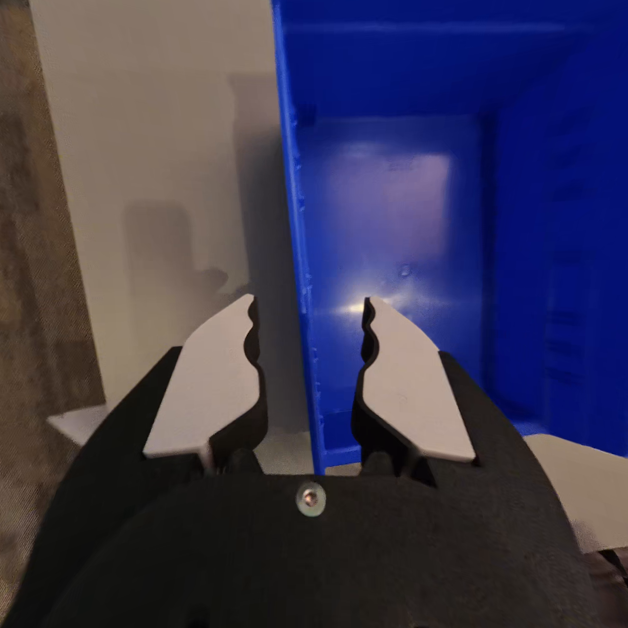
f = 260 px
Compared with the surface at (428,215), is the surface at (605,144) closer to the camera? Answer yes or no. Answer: yes
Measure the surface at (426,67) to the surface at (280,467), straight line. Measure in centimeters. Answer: Approximately 34.6 centimeters.
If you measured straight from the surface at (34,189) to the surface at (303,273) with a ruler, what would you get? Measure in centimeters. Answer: 116.7 centimeters
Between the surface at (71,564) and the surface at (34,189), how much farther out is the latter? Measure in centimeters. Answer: Roughly 78.3 centimeters farther from the camera.
